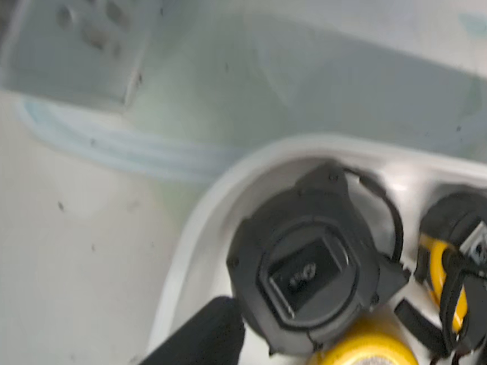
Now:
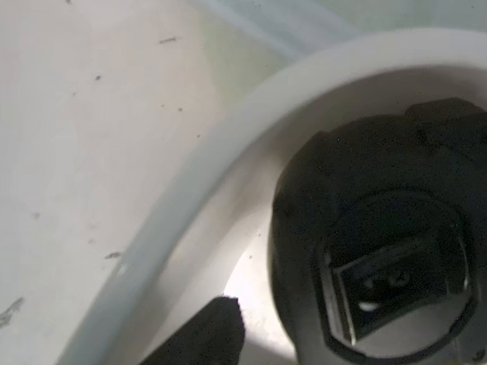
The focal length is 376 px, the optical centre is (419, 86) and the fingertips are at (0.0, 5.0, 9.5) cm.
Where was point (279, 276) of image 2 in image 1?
[241, 300]
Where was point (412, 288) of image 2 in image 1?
[319, 275]
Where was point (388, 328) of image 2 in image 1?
[312, 302]
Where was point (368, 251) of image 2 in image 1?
[286, 263]
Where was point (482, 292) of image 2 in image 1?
[359, 260]
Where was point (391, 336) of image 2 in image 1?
[317, 307]
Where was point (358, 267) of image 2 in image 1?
[283, 274]
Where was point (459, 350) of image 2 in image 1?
[361, 299]
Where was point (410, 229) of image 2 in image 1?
[307, 243]
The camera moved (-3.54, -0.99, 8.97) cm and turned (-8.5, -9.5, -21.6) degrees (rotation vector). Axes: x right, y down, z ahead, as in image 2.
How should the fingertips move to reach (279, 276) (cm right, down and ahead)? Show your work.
Same point in image 1: (241, 300)
Lens distortion: small, but non-square pixels can throw off triangulation
Depth ≈ 8.6 cm
Right of the camera ≈ -3.2 cm
Down from the camera ≈ 4.1 cm
From the fingertips = (right, down, depth) - fingertips = (-3.2, 4.1, 8.6) - (0.0, 5.0, 9.5) = (-3.2, -0.9, -0.9) cm
Between the fingers? maybe
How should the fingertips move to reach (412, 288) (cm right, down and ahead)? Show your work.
Same point in image 1: (319, 275)
Lens distortion: small
Corrected for the turn = (319, 275) rotated by (8.5, 9.5, 21.6) degrees = (339, 171)
Parallax in y = 171 - 288 = -117 px
Pixels from centre = 171 - 86 = 85 px
Depth = (focal length * move down - pixels from centre * move ahead) / parallax = (376 * (-0.99) - 85 * 8.97) / (-117) = (-372.24 - 762.45) / (-117) = -1134.69 / (-117) = 9.7 cm
Right of the camera ≈ -0.2 cm
Down from the camera ≈ 4.8 cm
From the fingertips = (right, down, depth) - fingertips = (-0.2, 4.8, 9.7) - (0.0, 5.0, 9.5) = (-0.2, -0.2, 0.2) cm
Between the fingers? yes
